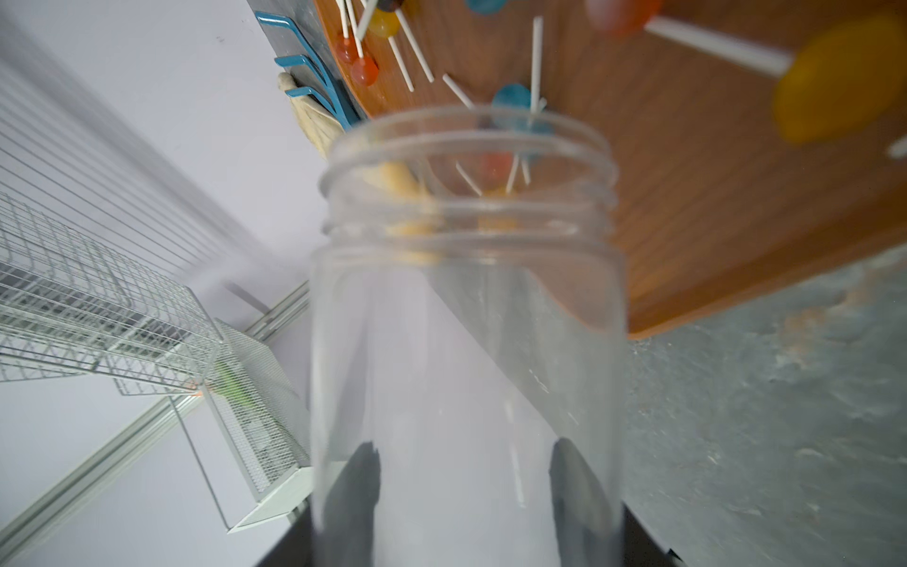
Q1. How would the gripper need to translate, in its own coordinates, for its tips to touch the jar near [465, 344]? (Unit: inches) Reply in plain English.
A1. 0.0 inches right, 2.2 inches up and 0.9 inches back in the hand's frame.

